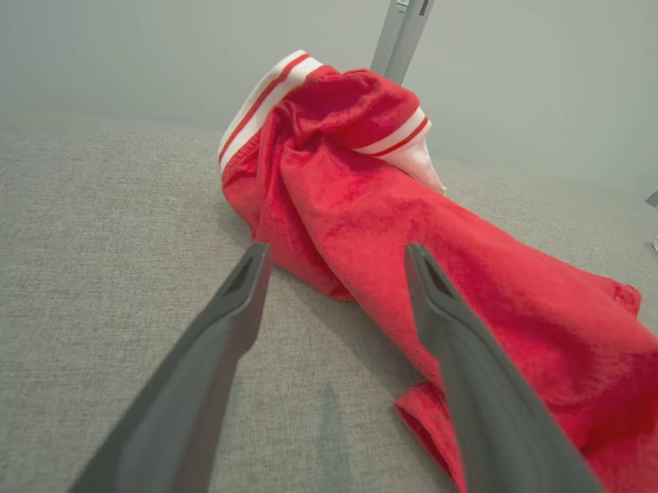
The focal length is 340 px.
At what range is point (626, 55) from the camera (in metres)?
0.652

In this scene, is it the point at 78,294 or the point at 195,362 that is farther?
the point at 78,294

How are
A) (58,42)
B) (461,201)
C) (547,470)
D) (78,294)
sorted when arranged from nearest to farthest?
(547,470) < (78,294) < (461,201) < (58,42)

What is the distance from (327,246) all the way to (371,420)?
0.273 ft

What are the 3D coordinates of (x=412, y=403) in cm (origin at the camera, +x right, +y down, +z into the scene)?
(3.7, 7.1, 15.2)

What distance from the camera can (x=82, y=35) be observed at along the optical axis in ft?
1.507

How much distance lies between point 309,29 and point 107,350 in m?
0.540

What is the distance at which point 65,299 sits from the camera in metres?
0.158

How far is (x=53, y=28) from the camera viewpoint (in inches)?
17.52

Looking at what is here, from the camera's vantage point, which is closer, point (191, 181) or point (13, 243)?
point (13, 243)

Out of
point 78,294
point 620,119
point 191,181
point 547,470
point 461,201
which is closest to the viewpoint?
point 547,470

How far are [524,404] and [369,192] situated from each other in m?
0.128

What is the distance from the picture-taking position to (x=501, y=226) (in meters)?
0.306

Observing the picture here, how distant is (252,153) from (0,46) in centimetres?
55.6

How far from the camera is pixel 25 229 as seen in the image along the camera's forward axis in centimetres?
17.9

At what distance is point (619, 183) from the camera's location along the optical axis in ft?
3.070

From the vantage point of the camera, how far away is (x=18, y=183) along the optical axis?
7.97 inches

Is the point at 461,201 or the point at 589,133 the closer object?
the point at 461,201

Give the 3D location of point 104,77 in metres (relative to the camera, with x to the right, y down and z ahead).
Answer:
(-0.351, -0.266, 0.503)

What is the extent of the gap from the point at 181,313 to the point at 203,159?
0.493 feet

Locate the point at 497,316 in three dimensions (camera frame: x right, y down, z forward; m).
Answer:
(0.075, 0.031, 0.150)

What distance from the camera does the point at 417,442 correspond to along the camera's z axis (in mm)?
154

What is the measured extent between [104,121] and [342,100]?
243 millimetres
